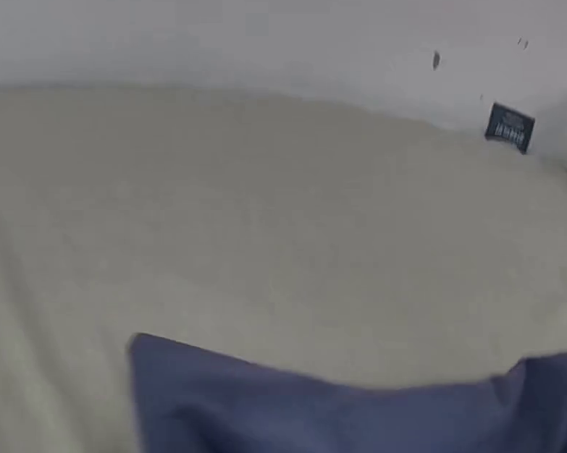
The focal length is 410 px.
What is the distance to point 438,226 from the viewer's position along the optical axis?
0.41 metres

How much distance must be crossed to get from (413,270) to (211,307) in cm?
16.9

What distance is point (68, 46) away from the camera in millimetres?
942

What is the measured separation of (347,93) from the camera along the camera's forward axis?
1121mm

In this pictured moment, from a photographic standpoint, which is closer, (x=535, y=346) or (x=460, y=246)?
(x=535, y=346)

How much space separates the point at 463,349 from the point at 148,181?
0.913ft

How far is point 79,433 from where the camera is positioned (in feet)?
0.45

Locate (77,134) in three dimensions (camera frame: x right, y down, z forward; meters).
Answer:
(-0.226, -0.118, 0.434)

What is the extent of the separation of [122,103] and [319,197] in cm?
37.2

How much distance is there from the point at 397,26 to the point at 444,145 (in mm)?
437

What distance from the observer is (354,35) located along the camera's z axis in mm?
1050

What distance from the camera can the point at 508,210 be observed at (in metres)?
0.54

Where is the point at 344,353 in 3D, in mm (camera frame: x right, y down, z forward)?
(35, 68, 218)

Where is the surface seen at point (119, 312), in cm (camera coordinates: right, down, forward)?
(-8.7, 4.4, 20.3)

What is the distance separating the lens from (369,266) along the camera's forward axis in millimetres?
303

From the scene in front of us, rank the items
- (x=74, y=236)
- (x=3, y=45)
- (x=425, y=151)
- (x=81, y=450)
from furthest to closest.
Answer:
(x=3, y=45), (x=425, y=151), (x=74, y=236), (x=81, y=450)

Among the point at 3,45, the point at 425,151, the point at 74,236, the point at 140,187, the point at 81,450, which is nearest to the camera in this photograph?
the point at 81,450

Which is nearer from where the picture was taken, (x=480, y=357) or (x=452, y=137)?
(x=480, y=357)

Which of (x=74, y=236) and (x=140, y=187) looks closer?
(x=74, y=236)

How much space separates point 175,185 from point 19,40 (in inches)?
37.06

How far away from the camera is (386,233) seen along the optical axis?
1.176ft

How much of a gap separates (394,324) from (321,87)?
0.96m

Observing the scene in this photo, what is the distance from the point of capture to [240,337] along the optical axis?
0.21m
